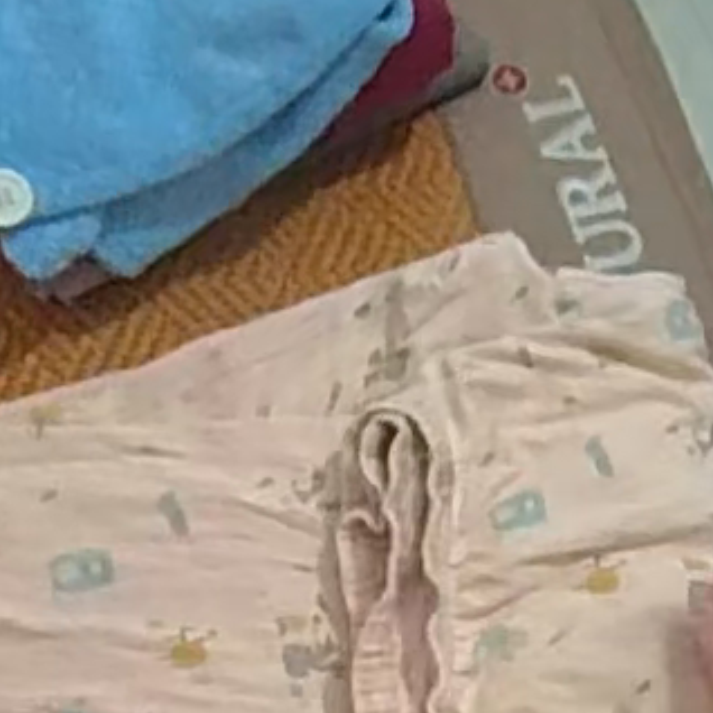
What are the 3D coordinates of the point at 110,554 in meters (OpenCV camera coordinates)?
(-0.096, 0.078, 0.549)

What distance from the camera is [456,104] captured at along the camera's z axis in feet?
2.09

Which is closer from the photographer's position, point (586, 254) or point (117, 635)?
point (117, 635)

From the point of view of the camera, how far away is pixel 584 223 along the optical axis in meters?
0.61

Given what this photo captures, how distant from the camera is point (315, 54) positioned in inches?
21.01

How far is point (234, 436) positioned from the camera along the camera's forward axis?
56.5 centimetres

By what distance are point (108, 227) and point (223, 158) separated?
55mm

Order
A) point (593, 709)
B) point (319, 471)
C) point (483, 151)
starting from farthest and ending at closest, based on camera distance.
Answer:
point (483, 151), point (319, 471), point (593, 709)

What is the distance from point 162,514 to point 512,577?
0.14 meters

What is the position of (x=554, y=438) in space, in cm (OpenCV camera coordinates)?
(8.2, 3.4, 54.6)

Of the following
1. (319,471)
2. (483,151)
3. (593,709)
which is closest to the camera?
(593,709)

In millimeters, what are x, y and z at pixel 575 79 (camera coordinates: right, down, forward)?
(108, -138, 649)

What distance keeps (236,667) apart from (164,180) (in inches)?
7.65

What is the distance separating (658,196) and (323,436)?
19.9 centimetres

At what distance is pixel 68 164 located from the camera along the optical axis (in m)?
0.55

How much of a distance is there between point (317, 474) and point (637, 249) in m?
0.18

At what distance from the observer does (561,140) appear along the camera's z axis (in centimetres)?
63.2

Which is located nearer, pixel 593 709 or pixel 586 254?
pixel 593 709

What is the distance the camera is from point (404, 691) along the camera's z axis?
1.655 feet

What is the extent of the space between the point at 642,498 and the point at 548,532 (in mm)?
40

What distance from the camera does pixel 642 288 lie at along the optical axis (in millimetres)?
565

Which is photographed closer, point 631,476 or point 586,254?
point 631,476

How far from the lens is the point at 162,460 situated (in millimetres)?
562
